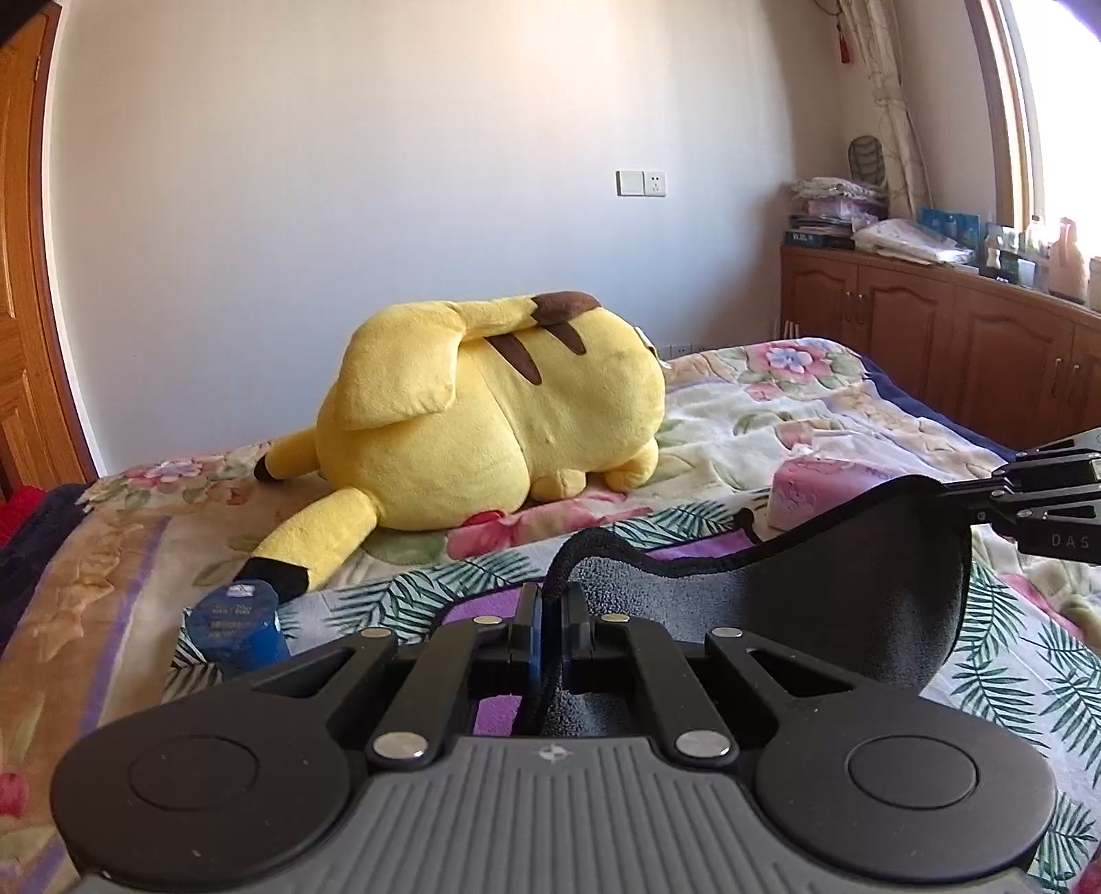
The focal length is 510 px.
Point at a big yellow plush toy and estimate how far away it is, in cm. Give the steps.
Position in the image: (453, 414)
Endpoints: (395, 306), (464, 520)
Apparent span = sqrt((464 - 395)^2 + (520 - 306)^2) = 225 px
Physical span ≈ 22.5 cm
Depth = focal length * physical span / apparent span = 510 * 22.5 / 225 = 51.0 cm
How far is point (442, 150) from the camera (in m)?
1.222
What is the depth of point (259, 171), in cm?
106.9
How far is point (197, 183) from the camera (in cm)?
100.9
